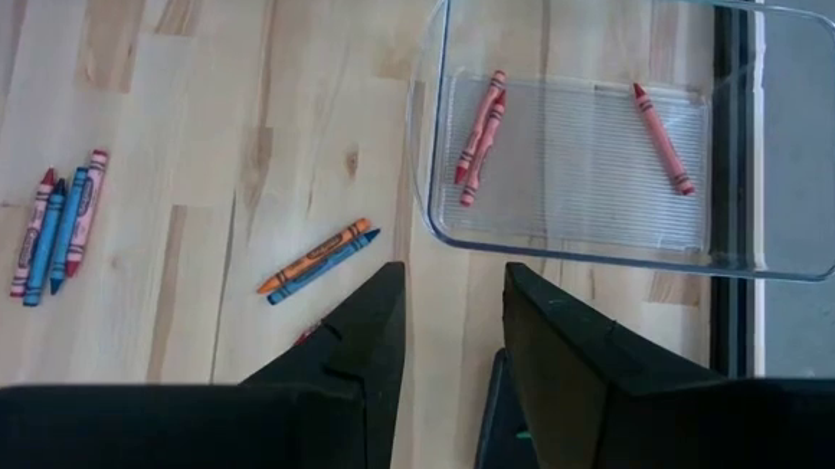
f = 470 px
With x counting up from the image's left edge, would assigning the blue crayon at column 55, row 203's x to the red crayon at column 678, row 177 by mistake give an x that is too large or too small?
too small
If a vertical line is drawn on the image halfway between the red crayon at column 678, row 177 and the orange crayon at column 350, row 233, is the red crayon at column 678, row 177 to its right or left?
right
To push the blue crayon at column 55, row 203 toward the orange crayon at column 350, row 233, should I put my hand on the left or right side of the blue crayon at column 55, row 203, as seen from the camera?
left
